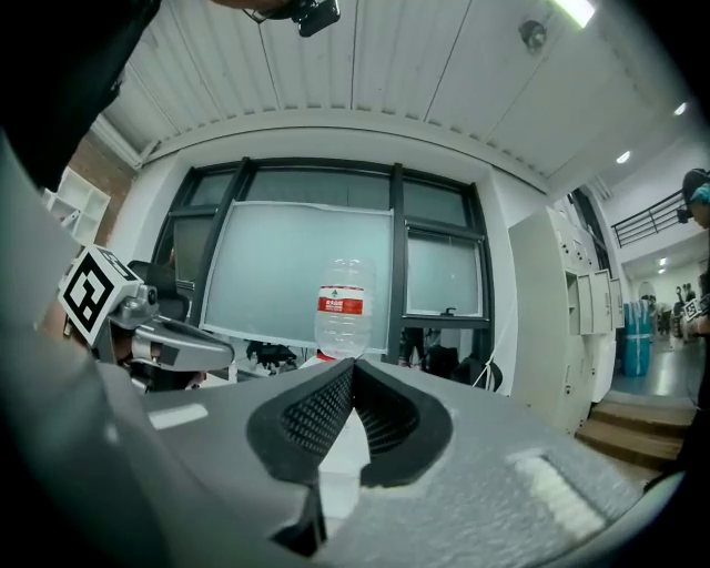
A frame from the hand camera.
<question>Next: the bottle located at x=342, y=308 or the spot at x=393, y=246, which is closer to the camera?
[A] the bottle located at x=342, y=308
[B] the spot at x=393, y=246</question>
<answer>[A]</answer>
<question>how far is it the bottle located at x=342, y=308 to the spot at x=374, y=175
[A] 4.77 meters
[B] 1.58 meters
[C] 0.91 meters
[D] 2.75 meters</question>
<answer>[B]</answer>
<question>Which is the closer of the two, the spot at x=440, y=316 or the spot at x=374, y=175?
[A] the spot at x=374, y=175
[B] the spot at x=440, y=316</question>
<answer>[B]</answer>
<question>What's the camera depth reading for the spot at x=430, y=292?
[A] 1.32 meters
[B] 0.86 meters
[C] 0.36 meters
[D] 0.56 meters</question>
<answer>[A]</answer>
<question>I need to know which is nearer the camera, the spot at x=221, y=323 or the spot at x=291, y=198.
[A] the spot at x=291, y=198
[B] the spot at x=221, y=323</question>
<answer>[B]</answer>
